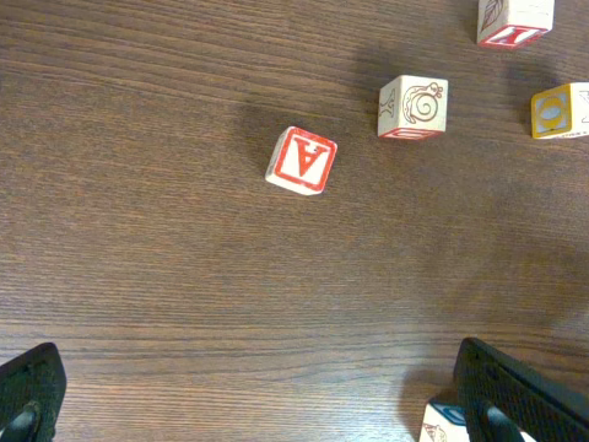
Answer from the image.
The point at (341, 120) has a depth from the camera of 26.3 cm.
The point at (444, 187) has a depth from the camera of 27.9 cm.
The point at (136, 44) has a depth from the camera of 23.5 cm.
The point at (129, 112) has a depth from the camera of 23.4 cm.
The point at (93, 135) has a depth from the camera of 22.9 cm.
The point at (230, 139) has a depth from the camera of 24.7 cm.
